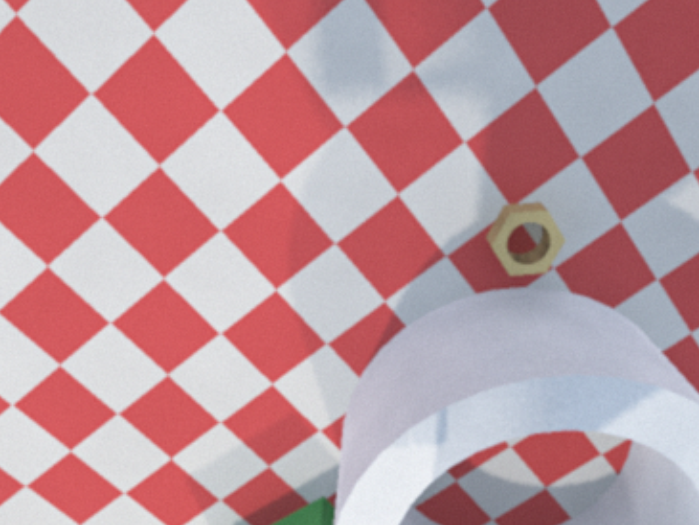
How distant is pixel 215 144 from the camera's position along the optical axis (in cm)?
15.5

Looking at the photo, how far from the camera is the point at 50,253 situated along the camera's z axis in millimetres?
166

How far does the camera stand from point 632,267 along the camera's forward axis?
0.523ft

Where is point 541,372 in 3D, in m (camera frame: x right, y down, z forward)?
(0.039, 0.022, 0.120)

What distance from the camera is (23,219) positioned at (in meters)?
0.164

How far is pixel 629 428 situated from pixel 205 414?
0.383 ft

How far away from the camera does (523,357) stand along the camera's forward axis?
12.7 centimetres

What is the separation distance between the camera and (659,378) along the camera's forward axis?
0.403 ft

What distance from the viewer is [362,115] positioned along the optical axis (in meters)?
0.151

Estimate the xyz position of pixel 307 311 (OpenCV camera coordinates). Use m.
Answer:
(-0.011, 0.014, 0.168)

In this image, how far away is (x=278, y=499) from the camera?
7.46 inches
